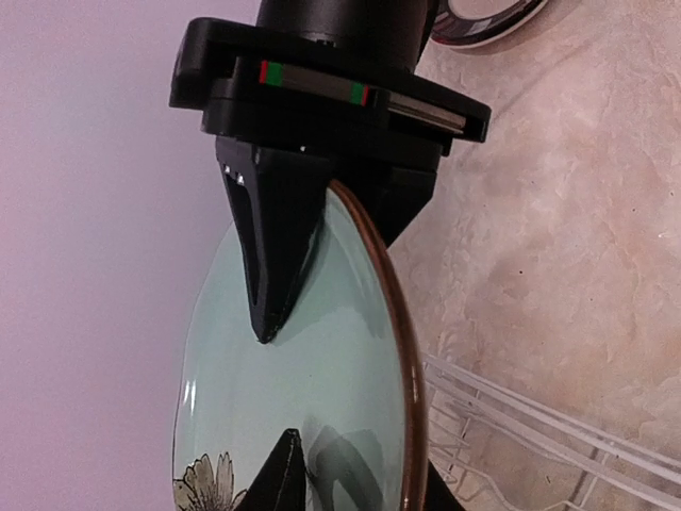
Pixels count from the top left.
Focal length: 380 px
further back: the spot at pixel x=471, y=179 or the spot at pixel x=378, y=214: The spot at pixel x=471, y=179
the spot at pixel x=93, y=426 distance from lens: 420 mm
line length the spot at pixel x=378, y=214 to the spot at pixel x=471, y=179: 245 mm
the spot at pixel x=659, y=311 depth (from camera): 175 mm
